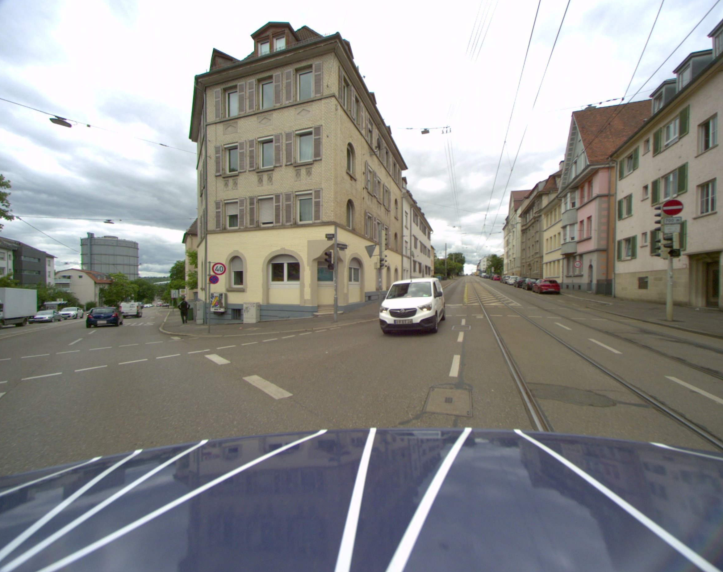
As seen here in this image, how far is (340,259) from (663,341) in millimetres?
12094

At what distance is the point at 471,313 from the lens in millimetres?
14707

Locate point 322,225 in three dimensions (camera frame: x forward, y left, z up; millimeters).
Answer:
(13679, 1847, 2923)

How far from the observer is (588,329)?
9628 millimetres

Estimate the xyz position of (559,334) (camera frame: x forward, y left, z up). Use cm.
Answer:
(878, -640, -156)

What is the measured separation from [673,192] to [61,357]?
2788 centimetres

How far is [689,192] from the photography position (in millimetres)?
13300

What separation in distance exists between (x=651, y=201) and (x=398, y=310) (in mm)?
18446

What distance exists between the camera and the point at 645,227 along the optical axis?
55.0 feet

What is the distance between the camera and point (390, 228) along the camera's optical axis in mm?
23171

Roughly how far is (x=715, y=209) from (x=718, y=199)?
1.64 ft

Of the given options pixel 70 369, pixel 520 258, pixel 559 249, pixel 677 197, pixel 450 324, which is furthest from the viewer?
pixel 520 258

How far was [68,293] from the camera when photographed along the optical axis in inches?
2940

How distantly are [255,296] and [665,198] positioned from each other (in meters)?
23.5

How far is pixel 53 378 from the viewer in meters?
6.49

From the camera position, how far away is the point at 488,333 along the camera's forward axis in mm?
9280

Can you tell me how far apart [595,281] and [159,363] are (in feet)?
98.6

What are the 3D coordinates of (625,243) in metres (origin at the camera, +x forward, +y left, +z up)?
(19.03, -18.63, 3.01)

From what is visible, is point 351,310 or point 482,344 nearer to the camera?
point 482,344

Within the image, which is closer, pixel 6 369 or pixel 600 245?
pixel 6 369

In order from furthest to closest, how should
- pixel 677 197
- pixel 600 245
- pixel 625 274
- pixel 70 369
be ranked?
pixel 600 245 → pixel 625 274 → pixel 677 197 → pixel 70 369

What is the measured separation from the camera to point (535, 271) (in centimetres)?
4727

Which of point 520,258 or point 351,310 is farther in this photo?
point 520,258
